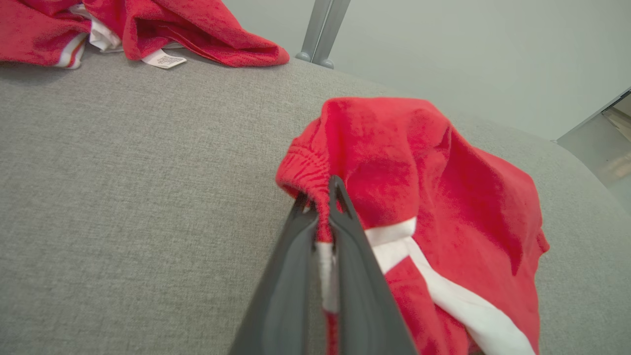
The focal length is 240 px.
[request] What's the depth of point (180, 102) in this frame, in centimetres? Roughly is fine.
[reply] About 20 cm.
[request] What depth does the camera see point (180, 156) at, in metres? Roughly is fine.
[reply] About 0.17 m.
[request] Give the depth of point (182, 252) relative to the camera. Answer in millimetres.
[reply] About 137 mm.
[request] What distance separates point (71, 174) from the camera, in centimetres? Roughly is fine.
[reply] About 14 cm.
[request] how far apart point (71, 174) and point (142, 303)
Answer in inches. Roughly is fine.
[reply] About 4 in.
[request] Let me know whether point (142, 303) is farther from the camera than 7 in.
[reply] Nope.
